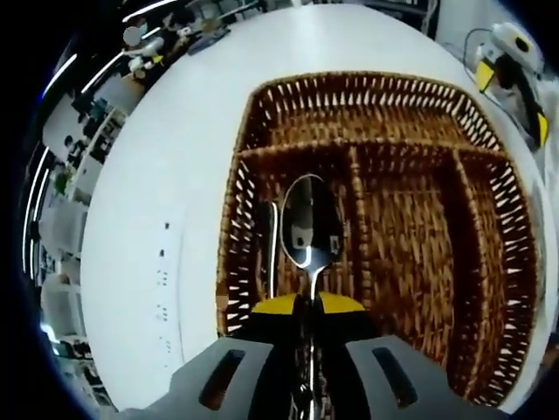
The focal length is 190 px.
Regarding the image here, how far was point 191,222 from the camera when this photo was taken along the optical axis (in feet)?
0.540

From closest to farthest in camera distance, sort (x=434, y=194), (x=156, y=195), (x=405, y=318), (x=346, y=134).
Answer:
(x=405, y=318), (x=434, y=194), (x=346, y=134), (x=156, y=195)

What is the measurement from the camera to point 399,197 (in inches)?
5.19

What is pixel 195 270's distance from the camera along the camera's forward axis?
14.7 centimetres

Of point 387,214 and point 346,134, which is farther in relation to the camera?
point 346,134

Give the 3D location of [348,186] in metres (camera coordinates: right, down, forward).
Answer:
(0.039, -0.022, 0.140)

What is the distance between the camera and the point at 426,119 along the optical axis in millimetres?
151

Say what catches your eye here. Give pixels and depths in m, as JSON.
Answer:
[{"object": "white table", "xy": [166, 175], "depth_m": 0.201}, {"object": "wicker tray", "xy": [376, 114], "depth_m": 0.164}]

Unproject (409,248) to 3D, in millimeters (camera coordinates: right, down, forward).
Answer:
(82, 25, 119)

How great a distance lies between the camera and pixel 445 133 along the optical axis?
14.2 cm

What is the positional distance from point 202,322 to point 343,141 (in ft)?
0.611

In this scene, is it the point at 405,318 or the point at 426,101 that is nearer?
the point at 405,318

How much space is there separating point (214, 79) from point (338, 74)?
29.0 centimetres

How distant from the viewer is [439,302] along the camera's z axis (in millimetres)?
99

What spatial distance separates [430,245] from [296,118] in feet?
0.573

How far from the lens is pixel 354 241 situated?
128 millimetres

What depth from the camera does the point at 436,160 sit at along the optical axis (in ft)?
0.370

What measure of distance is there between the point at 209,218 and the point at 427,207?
193mm
